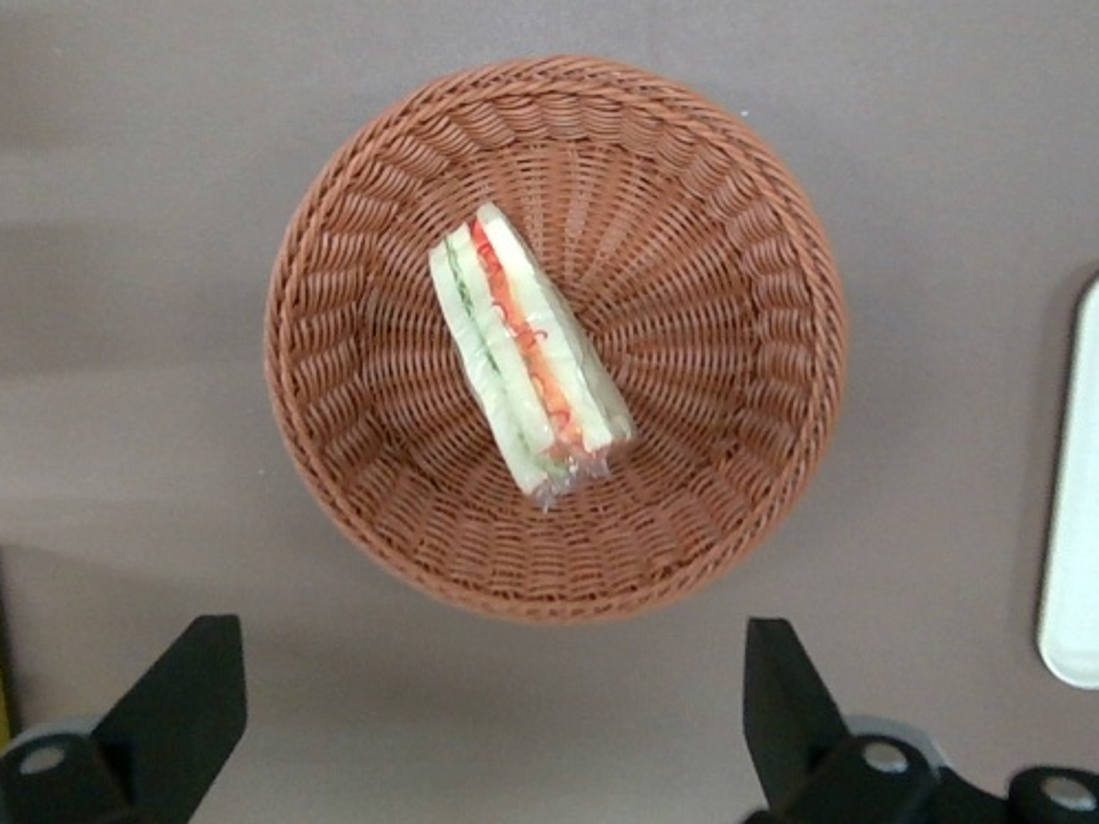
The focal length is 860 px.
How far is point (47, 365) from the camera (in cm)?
49.3
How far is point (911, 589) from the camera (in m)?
0.52
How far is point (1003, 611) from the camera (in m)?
0.52
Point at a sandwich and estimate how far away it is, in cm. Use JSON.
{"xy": [541, 383], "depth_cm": 37.7}
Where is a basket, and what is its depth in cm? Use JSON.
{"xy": [682, 245], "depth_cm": 45.6}
